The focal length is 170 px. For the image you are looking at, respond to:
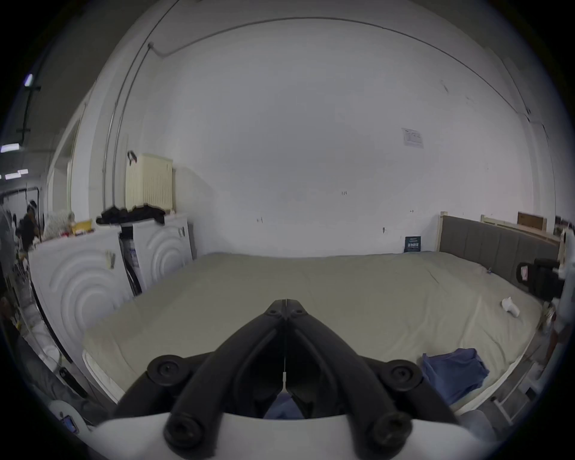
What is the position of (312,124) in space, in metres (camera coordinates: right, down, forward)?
(0.188, -0.827, 1.143)

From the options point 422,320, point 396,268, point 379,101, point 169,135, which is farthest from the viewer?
point 169,135

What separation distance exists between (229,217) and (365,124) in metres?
1.340

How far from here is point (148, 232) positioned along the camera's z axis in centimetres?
79.6

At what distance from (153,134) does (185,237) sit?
1.241 m

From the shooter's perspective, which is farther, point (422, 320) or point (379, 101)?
point (379, 101)

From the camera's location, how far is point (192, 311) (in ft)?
1.787

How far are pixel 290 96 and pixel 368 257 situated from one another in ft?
4.596

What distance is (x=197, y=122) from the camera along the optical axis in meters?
1.200

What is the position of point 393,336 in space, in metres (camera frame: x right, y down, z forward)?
(0.329, 0.329, 0.394)

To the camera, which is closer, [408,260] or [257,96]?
[408,260]

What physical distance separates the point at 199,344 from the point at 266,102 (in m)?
1.592

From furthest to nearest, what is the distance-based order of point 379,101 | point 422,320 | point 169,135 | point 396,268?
point 169,135
point 379,101
point 396,268
point 422,320

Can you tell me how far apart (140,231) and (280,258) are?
918 millimetres

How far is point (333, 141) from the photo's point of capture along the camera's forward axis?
115.2 centimetres

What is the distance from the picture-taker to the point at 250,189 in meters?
1.264

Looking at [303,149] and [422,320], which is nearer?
[422,320]

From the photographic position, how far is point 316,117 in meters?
1.129

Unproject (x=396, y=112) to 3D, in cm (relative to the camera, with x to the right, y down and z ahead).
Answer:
(94.6, -103.3, 103.8)

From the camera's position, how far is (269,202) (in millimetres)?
1266

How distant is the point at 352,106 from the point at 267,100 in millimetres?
704

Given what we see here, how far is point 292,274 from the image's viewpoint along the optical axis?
912mm

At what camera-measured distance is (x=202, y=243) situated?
4.495 ft
